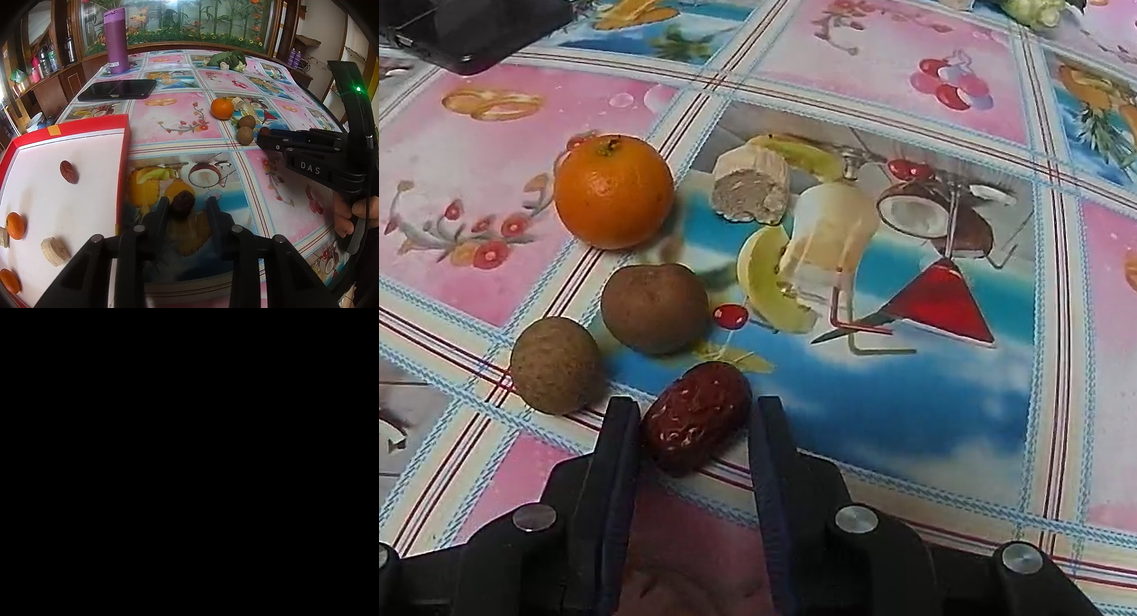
Q1. Is the red date at (695,413) less than 7 centimeters from the camera? Write 1 for yes and 0 for no.
A1. 0

Q2. Could you check which is nearer to the camera, the orange at (614,190) or the surface at (1009,517)?
A2. the surface at (1009,517)

Q3. What is the depth value of the surface at (930,146)? No need to be exact.
A3. about 20 centimeters

Q4. am i right that the surface at (812,113) is further from camera than the surface at (755,163)
Write 1 for yes and 0 for no.
A4. 1

Q5. The surface at (564,395) closer than the surface at (640,183)? Write 1 for yes and 0 for no.
A5. 1

Q6. So how far away from us is the surface at (792,8) in this picture? No need to be exact.
A6. about 27 centimeters

